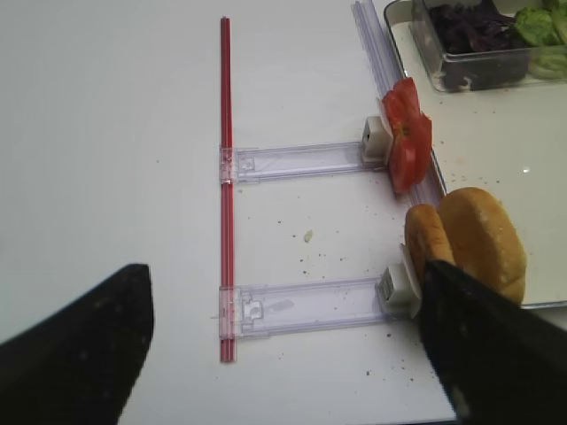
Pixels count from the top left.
In order to align with the bun halves at <466, 244>, should the arm translate left or right?
right

how far do the fingers have to go forward to get to the bun halves at <466, 244>
Measure in cm. No need to be exact. Number only.
15

